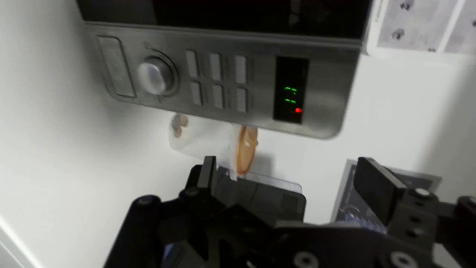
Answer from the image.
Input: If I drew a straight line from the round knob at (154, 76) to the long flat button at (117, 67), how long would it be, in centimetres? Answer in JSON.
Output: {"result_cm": 5.0}
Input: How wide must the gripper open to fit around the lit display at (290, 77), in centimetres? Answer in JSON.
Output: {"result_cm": 2.2}
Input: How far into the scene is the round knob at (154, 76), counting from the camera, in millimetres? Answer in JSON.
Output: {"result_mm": 228}
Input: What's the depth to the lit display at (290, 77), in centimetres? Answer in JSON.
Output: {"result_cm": 19.7}
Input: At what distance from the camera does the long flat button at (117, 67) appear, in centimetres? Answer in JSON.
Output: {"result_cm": 25.2}
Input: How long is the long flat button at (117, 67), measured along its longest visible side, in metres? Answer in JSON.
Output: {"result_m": 0.057}
